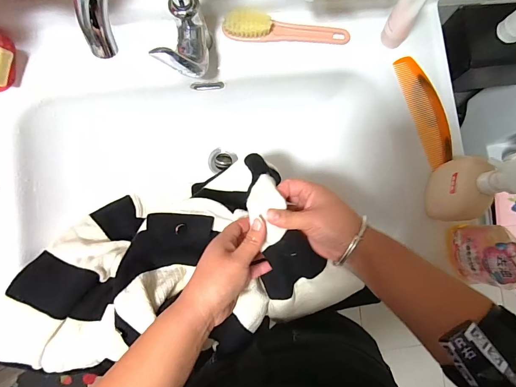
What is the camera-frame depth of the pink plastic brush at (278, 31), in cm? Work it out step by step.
Edges: (222, 22), (350, 35)
Real span across the line of sight ~ 20.3 cm
Span in pixels = sqrt((350 - 222)**2 + (35 - 22)**2) = 129 px
Focal length ~ 310 px
Distance from the camera = focal length * real span / span in pixels = 310 * 20.3 / 129 = 48.8 cm
